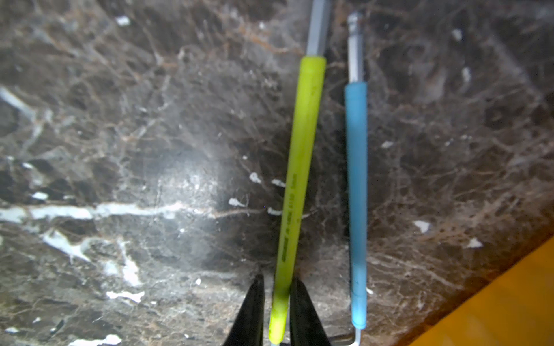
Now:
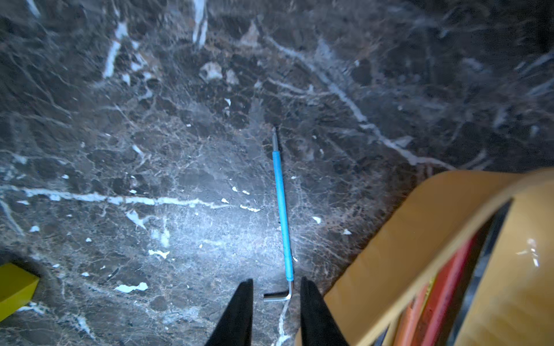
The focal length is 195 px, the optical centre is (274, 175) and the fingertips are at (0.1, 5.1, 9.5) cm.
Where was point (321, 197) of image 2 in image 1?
[440, 183]
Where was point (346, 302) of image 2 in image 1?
out of view
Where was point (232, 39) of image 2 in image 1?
out of view
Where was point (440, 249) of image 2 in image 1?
out of view
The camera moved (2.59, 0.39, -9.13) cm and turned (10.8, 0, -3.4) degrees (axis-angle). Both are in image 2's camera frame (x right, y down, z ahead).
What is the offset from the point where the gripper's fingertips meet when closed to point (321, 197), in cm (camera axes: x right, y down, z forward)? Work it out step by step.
In image 1: (440, 183)
Lens distortion: small
Without the rotation = (440, 183) rotated by (-10.8, 0, 3.4) degrees = (443, 231)
Shift in x = 443 - 321 = 122 px
Pixels from centre = 443 - 274 = 169 px
Depth = (focal length × move right - pixels from centre × move ahead) / shift = (195 × 2.59 - 169 × (-9.13)) / 122 = (505.05 - (-1542.97)) / 122 = 2048.02 / 122 = 16.8 cm
Right of the camera ≈ 4.0 cm
Down from the camera ≈ 1.7 cm
From the fingertips = (right, down, depth) - fingertips = (4.0, 1.7, 16.8) - (0.1, 5.1, 9.5) = (3.9, -3.4, 7.3) cm
Would closing now pinch that exact spot? no
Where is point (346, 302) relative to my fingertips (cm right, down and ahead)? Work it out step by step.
In image 1: out of view, so can't triangulate
Estimated depth ≈ 15.0 cm
Right of the camera ≈ 5.6 cm
Down from the camera ≈ 9.1 cm
From the fingertips = (right, down, depth) - fingertips = (5.6, 9.1, 15.0) - (0.1, 5.1, 9.5) = (5.5, 4.0, 5.5) cm
Would closing now pinch that exact spot? no
